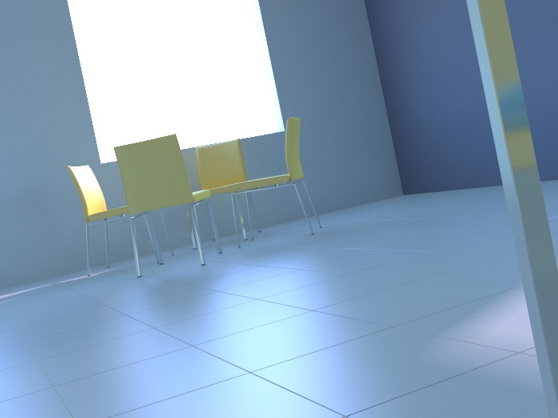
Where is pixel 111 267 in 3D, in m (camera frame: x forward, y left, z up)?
(4.68, 1.11, -0.39)

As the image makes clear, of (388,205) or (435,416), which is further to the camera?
(388,205)

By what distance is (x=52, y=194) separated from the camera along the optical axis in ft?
15.9

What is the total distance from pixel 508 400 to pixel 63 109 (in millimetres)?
4377

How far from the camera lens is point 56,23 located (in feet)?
16.0

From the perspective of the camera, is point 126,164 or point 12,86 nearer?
point 126,164

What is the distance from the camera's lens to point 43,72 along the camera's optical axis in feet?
15.9

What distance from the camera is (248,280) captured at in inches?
109

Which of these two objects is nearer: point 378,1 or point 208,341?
point 208,341

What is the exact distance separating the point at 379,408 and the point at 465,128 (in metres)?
4.32

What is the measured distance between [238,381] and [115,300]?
1686 millimetres

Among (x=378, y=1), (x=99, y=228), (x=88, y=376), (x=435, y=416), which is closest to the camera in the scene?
(x=435, y=416)

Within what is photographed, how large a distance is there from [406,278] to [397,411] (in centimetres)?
110

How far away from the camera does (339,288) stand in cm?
221

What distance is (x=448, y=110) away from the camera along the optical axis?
529 centimetres

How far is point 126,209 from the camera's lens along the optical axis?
14.1ft

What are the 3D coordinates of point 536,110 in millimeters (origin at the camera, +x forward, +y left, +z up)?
(4542, -1632, 629)

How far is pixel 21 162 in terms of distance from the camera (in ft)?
15.6

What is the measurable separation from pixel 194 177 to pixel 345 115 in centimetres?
141

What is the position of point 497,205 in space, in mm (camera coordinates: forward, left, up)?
(3698, -1129, 18)

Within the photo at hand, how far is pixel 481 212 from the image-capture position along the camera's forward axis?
3.56 m

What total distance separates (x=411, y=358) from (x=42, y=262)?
393cm

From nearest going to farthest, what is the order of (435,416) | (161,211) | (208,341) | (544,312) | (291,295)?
(544,312), (435,416), (208,341), (291,295), (161,211)
